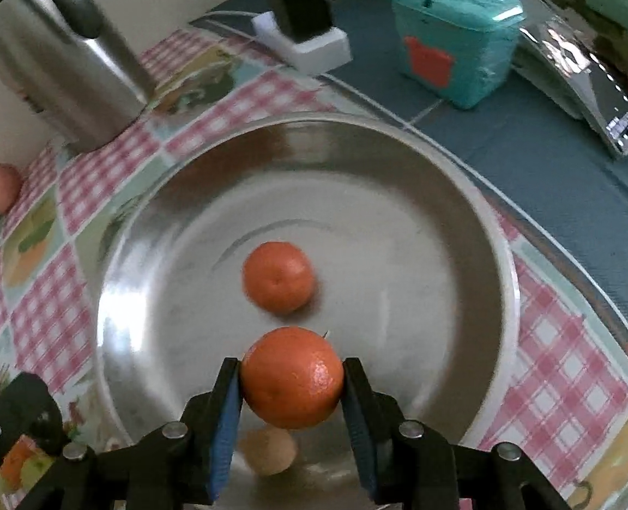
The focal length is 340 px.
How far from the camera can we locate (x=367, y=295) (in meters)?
0.182

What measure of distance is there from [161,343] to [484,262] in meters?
0.193

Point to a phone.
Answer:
[611,87]

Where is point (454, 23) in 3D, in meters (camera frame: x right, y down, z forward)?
(0.090, -0.145, 0.159)

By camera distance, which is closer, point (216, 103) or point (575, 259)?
point (575, 259)

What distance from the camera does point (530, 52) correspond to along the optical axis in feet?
0.682

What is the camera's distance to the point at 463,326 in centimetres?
15.4

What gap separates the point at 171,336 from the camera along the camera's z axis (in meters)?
0.194

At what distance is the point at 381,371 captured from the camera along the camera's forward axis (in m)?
0.163

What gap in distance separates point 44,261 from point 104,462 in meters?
0.297

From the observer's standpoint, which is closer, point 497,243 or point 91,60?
point 497,243

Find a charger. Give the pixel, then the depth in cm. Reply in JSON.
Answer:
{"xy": [301, 22], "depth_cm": 22.8}

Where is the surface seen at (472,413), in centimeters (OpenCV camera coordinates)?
(6.9, 6.5, 11.9)

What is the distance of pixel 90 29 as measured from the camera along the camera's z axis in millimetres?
181

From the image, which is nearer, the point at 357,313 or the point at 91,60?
the point at 357,313

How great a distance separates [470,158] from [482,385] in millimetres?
150

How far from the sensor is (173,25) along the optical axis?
1.249 ft

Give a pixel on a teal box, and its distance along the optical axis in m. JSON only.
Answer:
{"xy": [459, 33], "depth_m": 0.163}

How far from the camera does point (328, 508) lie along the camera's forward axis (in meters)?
0.120

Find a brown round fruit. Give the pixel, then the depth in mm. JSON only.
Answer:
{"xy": [271, 450], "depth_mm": 139}

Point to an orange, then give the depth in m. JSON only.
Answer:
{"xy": [293, 384], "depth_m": 0.101}

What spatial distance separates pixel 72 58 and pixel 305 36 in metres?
0.221
